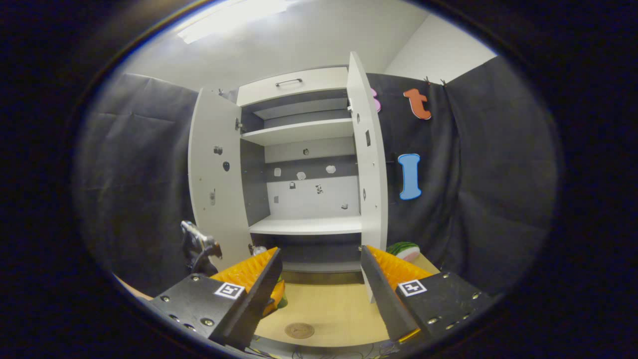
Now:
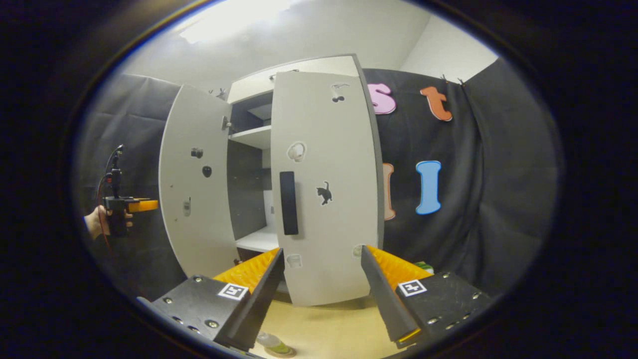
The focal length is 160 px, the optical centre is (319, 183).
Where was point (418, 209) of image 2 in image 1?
[401, 195]
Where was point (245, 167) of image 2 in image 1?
[252, 162]
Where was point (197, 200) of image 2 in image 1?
[219, 191]
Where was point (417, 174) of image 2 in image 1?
[399, 165]
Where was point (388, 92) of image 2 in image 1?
[374, 95]
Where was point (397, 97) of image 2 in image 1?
[382, 99]
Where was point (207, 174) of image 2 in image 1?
[226, 169]
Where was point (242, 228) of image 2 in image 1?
[253, 215]
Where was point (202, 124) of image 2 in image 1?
[220, 127]
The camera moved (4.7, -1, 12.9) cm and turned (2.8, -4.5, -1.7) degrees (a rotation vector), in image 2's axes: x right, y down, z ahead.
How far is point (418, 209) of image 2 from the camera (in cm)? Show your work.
In image 1: (401, 195)
Lens distortion: too large to triangulate
Depth ≈ 71.9 cm
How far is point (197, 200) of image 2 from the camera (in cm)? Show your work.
In image 1: (219, 191)
Lens distortion: too large to triangulate
Depth ≈ 34.6 cm
